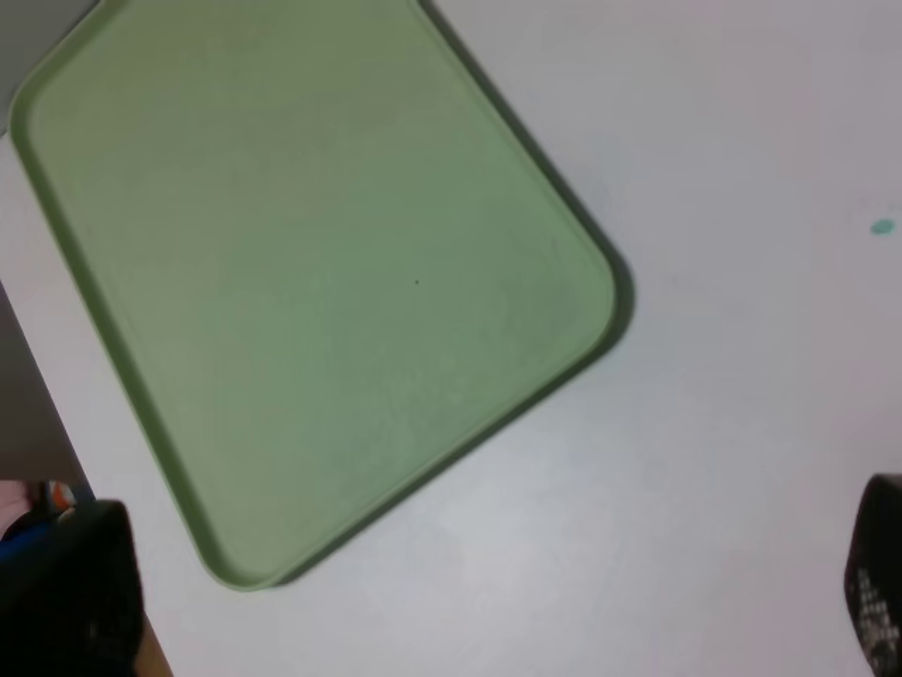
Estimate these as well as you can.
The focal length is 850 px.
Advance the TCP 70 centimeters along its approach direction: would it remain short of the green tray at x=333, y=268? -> No
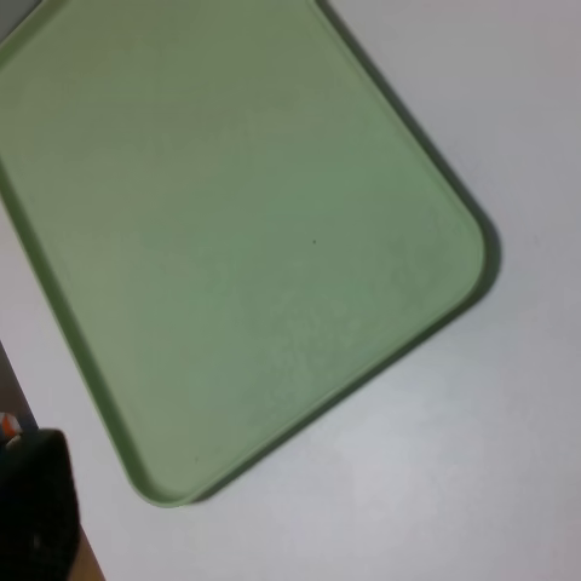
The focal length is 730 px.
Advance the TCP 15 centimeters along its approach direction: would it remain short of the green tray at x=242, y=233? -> Yes
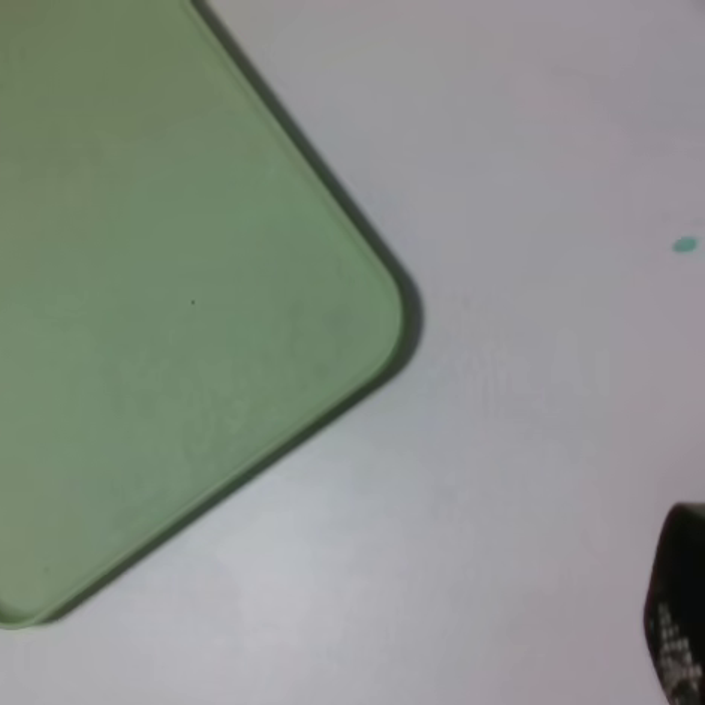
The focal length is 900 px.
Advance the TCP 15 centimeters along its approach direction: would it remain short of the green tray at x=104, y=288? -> Yes
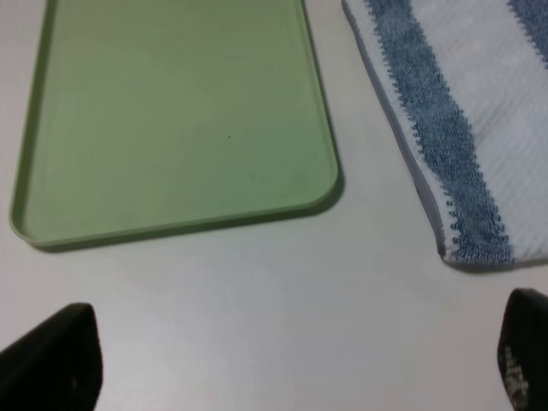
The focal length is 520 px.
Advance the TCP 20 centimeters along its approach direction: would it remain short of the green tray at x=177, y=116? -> Yes
